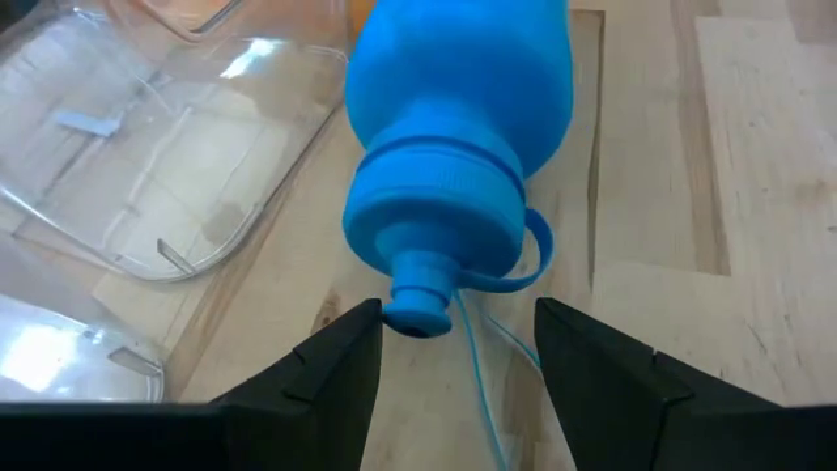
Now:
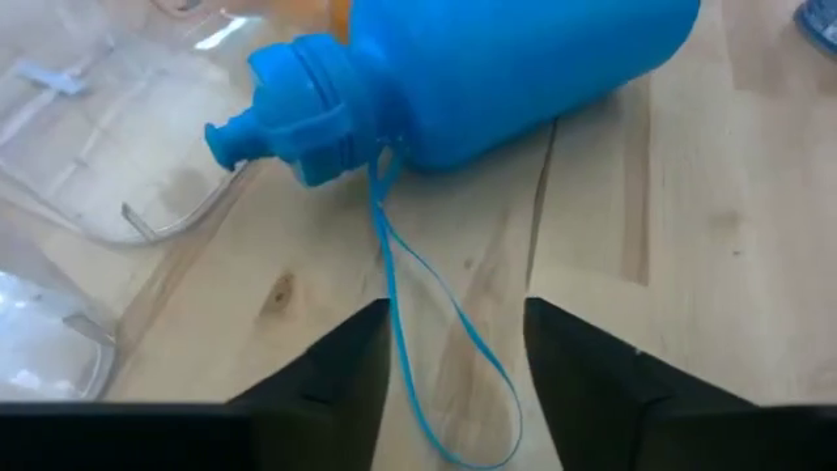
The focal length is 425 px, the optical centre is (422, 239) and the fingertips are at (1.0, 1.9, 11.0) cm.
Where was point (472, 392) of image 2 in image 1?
[542, 415]
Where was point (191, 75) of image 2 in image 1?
[221, 106]
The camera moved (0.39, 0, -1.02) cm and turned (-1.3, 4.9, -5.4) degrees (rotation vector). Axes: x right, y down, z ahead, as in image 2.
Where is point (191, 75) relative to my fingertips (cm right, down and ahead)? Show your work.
In image 1: (221, 106)
Lens distortion: small
Corrected for the turn = (221, 106) rotated by (1.3, -4.9, 5.4) degrees = (188, 68)
Disparity in y = 68 - 75 = -7 px, too small to triangulate
Depth by eye ≈ 21.3 cm
Right of the camera = (x - centre x) × depth / focal length = (191 - 422) × 21.3 / 425 = -11.6 cm
Down from the camera = (y - centre y) × depth / focal length = (75 - 239) × 21.3 / 425 = -8.2 cm
Offset = (right, down, depth) - fingertips = (-11.6, -8.2, 21.3) - (1.0, 1.9, 11.0) = (-12.6, -10.1, 10.3) cm
Between the fingers? no
